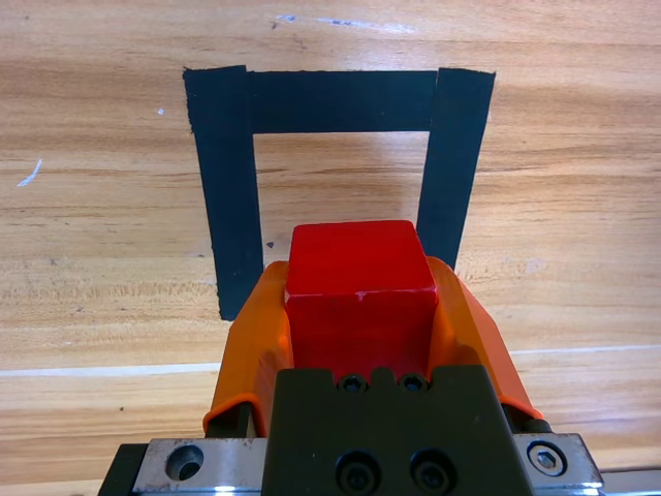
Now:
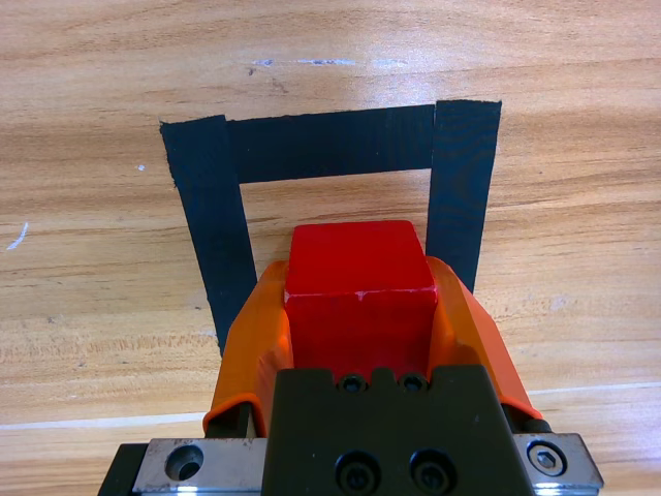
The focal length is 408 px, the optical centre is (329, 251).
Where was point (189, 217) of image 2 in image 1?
[202, 164]
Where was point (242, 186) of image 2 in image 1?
[255, 136]
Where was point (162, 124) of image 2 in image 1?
[186, 70]
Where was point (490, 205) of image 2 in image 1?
[478, 169]
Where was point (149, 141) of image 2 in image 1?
[171, 85]
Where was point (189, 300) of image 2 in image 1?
[193, 247]
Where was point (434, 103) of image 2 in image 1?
[436, 70]
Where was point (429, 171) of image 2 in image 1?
[427, 133]
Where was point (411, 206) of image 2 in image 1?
[409, 166]
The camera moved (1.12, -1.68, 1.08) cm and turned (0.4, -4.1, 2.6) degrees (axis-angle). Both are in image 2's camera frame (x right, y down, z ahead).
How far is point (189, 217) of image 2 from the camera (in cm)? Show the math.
Same point in image 1: (202, 164)
Lens distortion: small
Corrected for the turn = (202, 164) rotated by (-0.4, 4.1, -2.6) degrees = (230, 174)
Disparity in y = 174 - 217 = -43 px
Pixels from centre = 174 - 251 = -77 px
Depth = (focal length * move down - pixels from centre * move ahead) / disparity = (408 * (-1.68) - (-77) * 1.08) / (-43) = (-685.44 - (-83.16)) / (-43) = -602.28 / (-43) = 14.0 cm
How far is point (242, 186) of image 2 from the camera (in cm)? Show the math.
Same point in image 1: (255, 136)
Lens distortion: small
Corrected for the turn = (255, 136) rotated by (-0.4, 4.1, -2.6) degrees = (280, 143)
Disparity in y = 143 - 186 = -43 px
Pixels from centre = 143 - 251 = -108 px
Depth = (focal length * move down - pixels from centre * move ahead) / disparity = (408 * (-1.68) - (-108) * 1.08) / (-43) = (-685.44 - (-116.64)) / (-43) = -568.8 / (-43) = 13.2 cm
